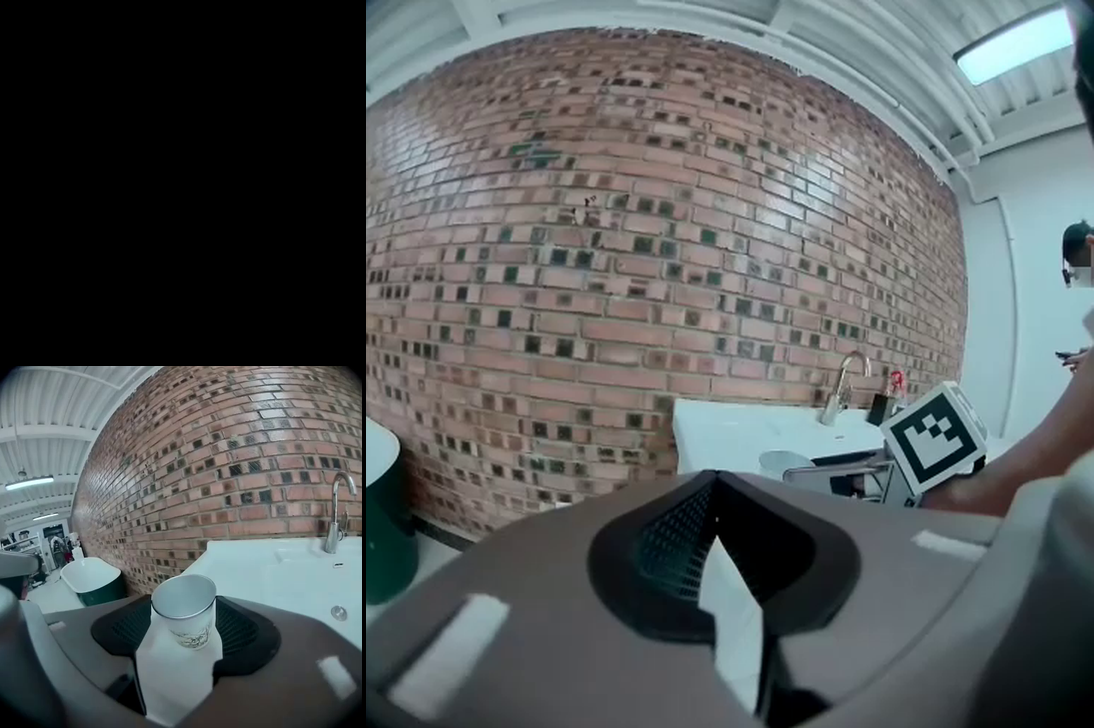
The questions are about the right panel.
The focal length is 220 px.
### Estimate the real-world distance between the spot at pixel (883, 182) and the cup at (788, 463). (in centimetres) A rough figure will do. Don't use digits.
One hundred twenty-eight centimetres

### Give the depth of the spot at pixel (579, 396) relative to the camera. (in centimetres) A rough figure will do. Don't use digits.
Fifty-three centimetres

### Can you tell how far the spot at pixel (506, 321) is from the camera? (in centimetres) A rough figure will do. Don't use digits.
Forty-four centimetres

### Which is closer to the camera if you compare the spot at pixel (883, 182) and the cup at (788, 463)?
The cup at (788, 463)

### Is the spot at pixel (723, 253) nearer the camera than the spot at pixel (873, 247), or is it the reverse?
The spot at pixel (723, 253)

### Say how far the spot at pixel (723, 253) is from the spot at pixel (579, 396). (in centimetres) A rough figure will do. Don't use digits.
Fifty-seven centimetres

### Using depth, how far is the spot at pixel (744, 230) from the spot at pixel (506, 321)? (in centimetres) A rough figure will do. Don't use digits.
Seventy-three centimetres

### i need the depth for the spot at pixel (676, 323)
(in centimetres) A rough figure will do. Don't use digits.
Fifty-nine centimetres

